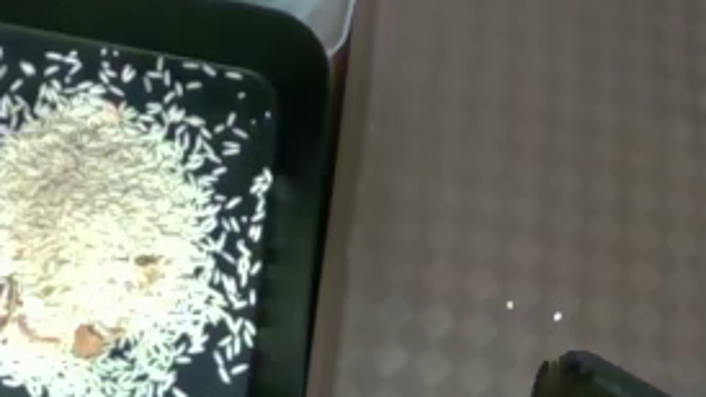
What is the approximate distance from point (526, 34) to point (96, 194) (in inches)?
8.35

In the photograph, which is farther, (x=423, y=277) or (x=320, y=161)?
(x=423, y=277)

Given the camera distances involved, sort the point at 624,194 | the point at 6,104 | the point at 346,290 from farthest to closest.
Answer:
the point at 624,194
the point at 346,290
the point at 6,104

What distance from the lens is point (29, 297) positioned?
0.982 feet

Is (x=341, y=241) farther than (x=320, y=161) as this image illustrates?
Yes

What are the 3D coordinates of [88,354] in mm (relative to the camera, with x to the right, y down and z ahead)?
(-98, 58, 305)

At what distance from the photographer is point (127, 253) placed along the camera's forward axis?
31.5 cm

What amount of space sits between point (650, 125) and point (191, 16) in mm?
216

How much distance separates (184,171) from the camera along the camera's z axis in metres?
0.335

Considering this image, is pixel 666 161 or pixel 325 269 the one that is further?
pixel 666 161

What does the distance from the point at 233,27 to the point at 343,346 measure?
0.134 metres

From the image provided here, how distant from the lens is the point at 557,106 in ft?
1.310

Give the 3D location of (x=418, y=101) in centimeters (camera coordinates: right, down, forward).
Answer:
(2.7, -4.3, 37.8)

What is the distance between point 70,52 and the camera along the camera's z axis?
331 mm

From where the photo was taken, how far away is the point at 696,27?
1.427ft

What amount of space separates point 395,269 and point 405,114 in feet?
0.222

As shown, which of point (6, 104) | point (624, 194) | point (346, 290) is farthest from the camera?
point (624, 194)

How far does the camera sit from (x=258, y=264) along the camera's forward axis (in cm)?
33.9

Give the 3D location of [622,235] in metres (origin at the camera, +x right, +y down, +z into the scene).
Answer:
(0.112, 0.015, 0.393)

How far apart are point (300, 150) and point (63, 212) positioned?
97 millimetres

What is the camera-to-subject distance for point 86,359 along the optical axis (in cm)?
30.6

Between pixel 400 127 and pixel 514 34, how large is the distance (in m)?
0.075

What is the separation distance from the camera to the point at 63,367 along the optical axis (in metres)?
0.303
